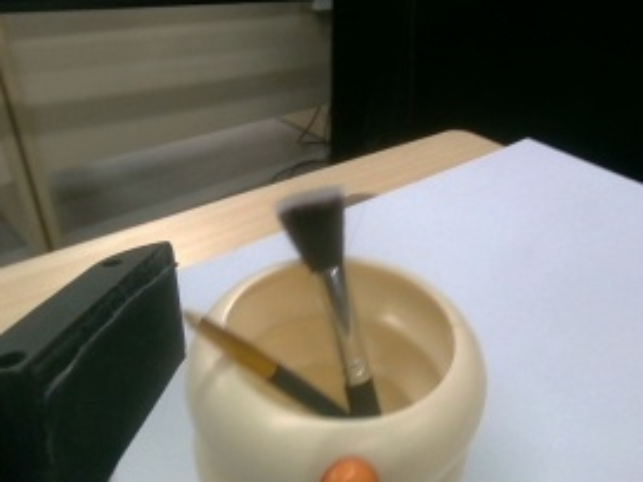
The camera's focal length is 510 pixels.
depth at the makeup brush at pixel (329, 272): 0.191 m
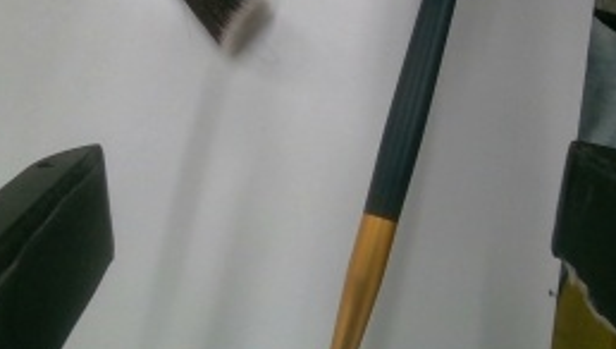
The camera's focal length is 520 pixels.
depth at the point at (311, 245): 0.189 m
